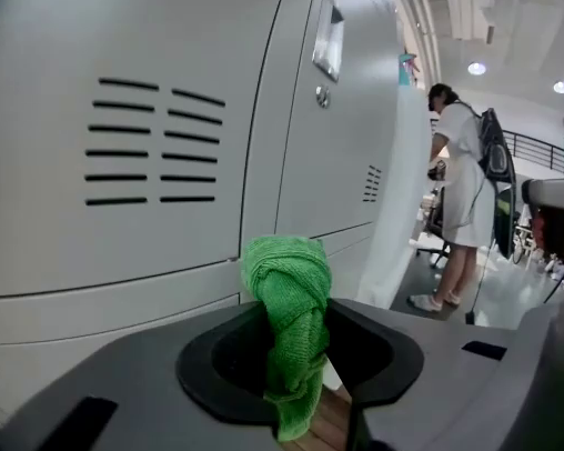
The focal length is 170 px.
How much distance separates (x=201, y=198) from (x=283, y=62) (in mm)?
115

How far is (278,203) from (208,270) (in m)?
0.07

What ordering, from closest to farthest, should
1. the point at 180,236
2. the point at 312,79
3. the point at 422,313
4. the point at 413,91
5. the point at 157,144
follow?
the point at 157,144 < the point at 180,236 < the point at 312,79 < the point at 413,91 < the point at 422,313

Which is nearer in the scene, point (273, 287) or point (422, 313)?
point (273, 287)

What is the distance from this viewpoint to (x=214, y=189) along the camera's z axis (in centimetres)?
9.6

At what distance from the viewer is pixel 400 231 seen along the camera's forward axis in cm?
33.6

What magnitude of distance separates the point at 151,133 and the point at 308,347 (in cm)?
13.9

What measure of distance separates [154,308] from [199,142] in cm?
10.4

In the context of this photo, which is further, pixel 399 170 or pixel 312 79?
pixel 399 170

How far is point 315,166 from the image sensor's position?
0.15 m

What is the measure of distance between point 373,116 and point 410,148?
0.549 ft

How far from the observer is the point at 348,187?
20.3 centimetres

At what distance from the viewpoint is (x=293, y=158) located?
13.0cm

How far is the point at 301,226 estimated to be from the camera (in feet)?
0.53

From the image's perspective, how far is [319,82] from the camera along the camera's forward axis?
121mm

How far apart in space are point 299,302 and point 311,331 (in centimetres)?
2.1

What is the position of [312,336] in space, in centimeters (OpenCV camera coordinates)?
(1.7, 6.4, 8.7)

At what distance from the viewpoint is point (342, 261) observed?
0.26 m

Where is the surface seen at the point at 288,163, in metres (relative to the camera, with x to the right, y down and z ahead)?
(0.005, -0.049, 0.128)

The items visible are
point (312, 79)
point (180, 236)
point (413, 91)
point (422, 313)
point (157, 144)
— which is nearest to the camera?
point (157, 144)

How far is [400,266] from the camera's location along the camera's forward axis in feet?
1.64

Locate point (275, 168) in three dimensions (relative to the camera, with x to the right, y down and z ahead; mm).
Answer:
(-5, -43, 121)

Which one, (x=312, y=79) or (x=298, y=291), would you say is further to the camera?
(x=312, y=79)
